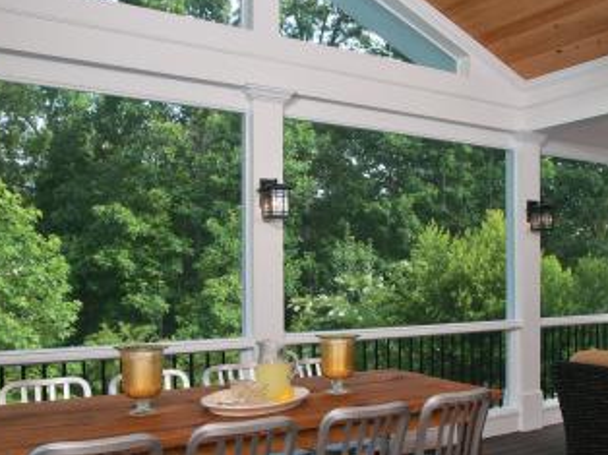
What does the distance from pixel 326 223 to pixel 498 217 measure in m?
1.73

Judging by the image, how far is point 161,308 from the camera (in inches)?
188

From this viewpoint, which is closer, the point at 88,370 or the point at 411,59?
the point at 88,370

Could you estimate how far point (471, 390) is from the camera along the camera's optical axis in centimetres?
318

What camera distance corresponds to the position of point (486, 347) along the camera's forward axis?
20.2 ft

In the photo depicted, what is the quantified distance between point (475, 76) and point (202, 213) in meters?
2.56

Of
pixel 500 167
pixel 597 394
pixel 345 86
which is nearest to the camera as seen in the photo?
pixel 597 394

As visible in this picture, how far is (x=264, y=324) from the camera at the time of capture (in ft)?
16.0

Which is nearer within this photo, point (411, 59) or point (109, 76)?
point (109, 76)

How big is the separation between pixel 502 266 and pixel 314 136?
218cm

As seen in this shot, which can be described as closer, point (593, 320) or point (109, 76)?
point (109, 76)

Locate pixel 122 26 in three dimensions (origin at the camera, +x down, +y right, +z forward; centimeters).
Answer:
(-120, -105, 446)

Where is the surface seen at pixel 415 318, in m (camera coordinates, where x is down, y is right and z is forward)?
(0.76, 0.93, 5.87)

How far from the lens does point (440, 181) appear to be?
604 centimetres

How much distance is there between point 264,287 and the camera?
488cm

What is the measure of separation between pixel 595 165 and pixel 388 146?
2.54 m

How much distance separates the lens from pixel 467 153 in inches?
239

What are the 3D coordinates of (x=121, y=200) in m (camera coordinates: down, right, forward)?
(-0.17, -1.12, 4.70)

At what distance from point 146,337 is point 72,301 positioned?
50 cm

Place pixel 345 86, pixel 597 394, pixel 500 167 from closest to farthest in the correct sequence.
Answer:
pixel 597 394
pixel 345 86
pixel 500 167

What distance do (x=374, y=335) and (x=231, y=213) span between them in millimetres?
1475

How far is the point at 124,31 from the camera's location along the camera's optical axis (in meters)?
4.47

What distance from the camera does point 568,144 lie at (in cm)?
652
